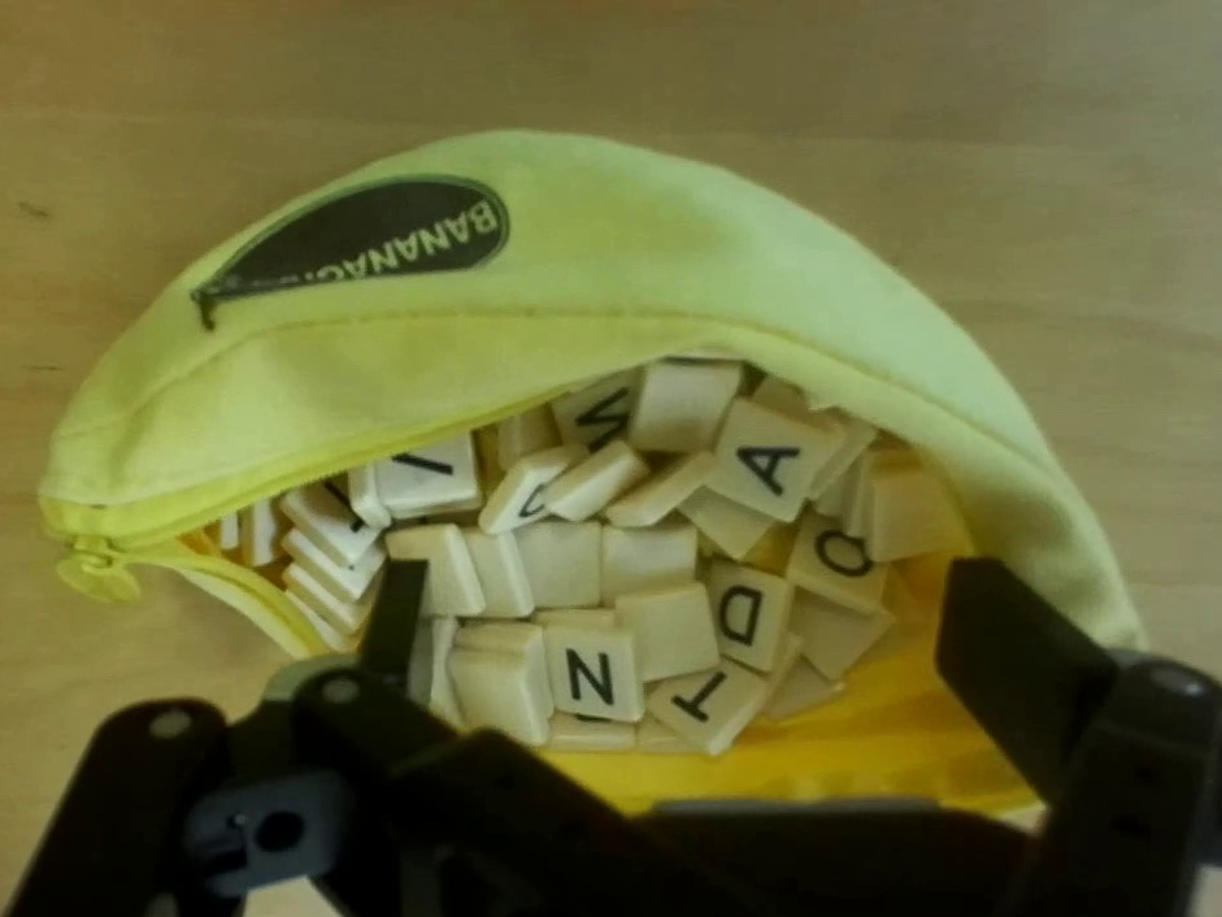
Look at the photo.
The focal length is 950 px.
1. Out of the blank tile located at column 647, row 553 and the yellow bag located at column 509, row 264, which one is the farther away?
The blank tile
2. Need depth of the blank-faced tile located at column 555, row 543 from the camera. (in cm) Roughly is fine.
19 cm
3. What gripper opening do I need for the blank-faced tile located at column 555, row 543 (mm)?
15 mm
